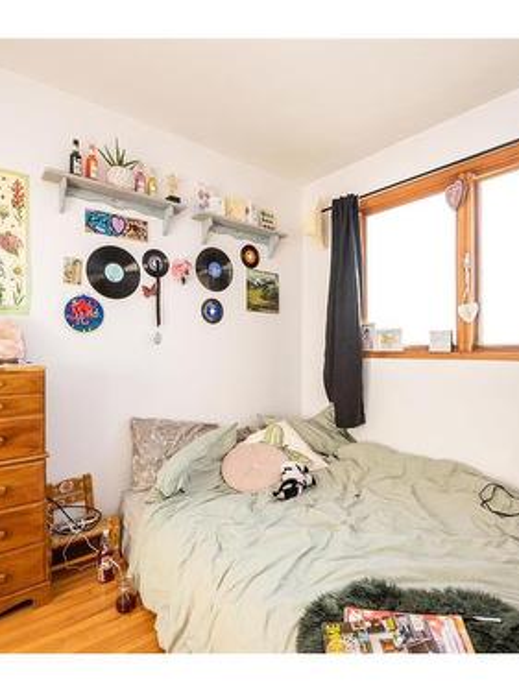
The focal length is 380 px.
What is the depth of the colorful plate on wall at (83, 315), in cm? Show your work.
Edge pixels: (63, 313), (104, 313)
True size ≈ 22.8 cm
Size in pixels = 104 - 63 = 41 px
Depth = focal length × true size / size in pixels = 380 × 22.8 / 41 = 211.3 cm
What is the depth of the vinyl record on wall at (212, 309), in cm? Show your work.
Edge pixels: (212, 298), (212, 324)
True size ≈ 18.8 cm
Size in pixels = 324 - 298 = 26 px
Depth = focal length × true size / size in pixels = 380 × 18.8 / 26 = 274.8 cm
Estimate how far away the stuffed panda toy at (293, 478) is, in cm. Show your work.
Edge pixels: (278, 482), (315, 482)
True size ≈ 19.6 cm
Size in pixels = 315 - 278 = 37 px
Depth = focal length × true size / size in pixels = 380 × 19.6 / 37 = 201.3 cm
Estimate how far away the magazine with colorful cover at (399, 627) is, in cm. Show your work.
Edge pixels: (323, 630), (467, 630)
True size ≈ 38.0 cm
Size in pixels = 467 - 323 = 144 px
Depth = focal length × true size / size in pixels = 380 × 38.0 / 144 = 100.3 cm
